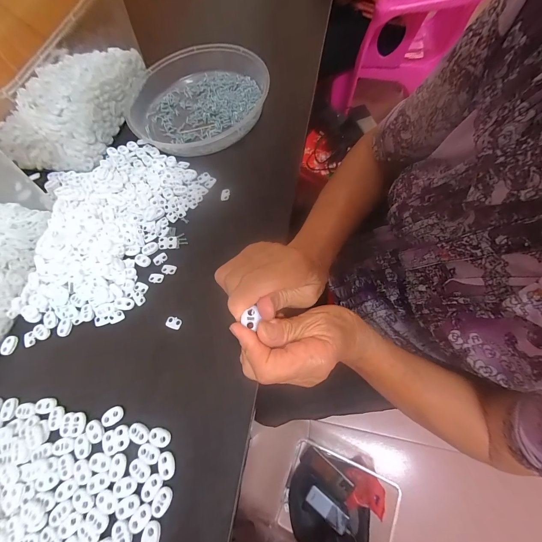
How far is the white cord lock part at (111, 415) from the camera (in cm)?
27.2
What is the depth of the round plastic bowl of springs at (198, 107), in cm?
43.0
